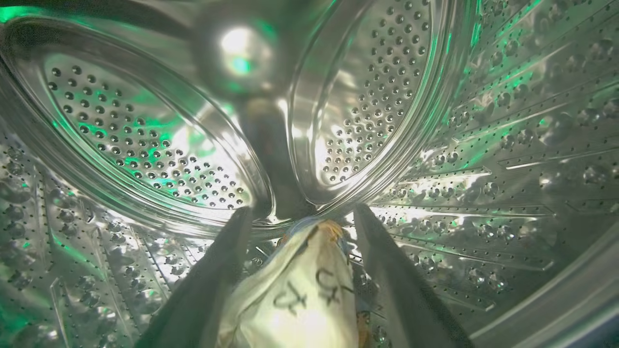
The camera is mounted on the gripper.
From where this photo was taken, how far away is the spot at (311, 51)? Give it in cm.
26 cm

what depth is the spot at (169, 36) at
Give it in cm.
22 cm

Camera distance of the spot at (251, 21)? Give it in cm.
23 cm

